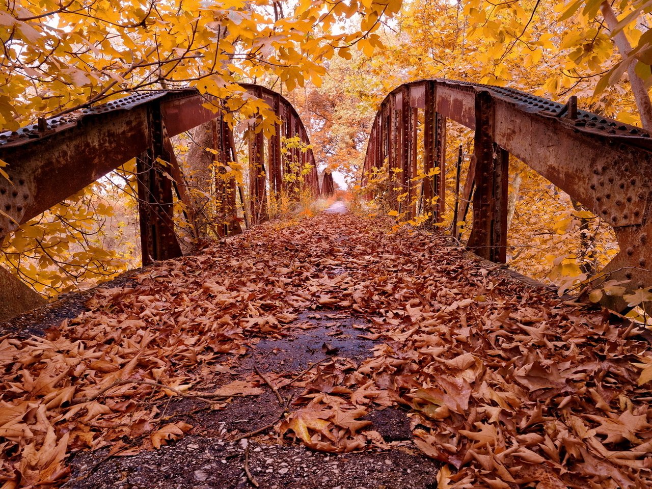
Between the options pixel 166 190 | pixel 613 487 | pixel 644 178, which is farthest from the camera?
pixel 166 190

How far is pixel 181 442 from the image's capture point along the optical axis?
130cm

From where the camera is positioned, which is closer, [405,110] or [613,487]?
[613,487]

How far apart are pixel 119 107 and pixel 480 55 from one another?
5234 millimetres

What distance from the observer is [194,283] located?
332cm

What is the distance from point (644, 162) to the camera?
6.33ft

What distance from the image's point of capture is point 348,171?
3544 centimetres

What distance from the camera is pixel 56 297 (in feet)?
9.00

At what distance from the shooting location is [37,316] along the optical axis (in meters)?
2.36

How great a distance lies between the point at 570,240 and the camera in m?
4.73

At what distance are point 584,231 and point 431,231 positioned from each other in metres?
3.11

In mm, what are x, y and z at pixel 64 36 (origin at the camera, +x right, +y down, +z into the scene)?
(-1375, -1091, 1961)

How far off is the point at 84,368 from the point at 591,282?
289 cm

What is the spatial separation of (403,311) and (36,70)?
9.63ft

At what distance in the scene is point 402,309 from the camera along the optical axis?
104 inches

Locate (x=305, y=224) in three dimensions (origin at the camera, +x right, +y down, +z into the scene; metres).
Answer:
(-0.51, -0.49, 9.17)

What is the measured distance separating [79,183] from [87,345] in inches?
53.5

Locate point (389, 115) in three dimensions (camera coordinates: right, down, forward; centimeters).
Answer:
(162, -328, 948)

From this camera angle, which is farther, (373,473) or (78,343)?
(78,343)

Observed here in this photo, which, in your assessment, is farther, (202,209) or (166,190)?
(202,209)

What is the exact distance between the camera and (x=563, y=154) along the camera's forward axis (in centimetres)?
244

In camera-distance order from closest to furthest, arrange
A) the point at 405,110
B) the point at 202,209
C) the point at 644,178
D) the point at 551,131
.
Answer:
the point at 644,178
the point at 551,131
the point at 202,209
the point at 405,110

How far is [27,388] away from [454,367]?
1.84 meters
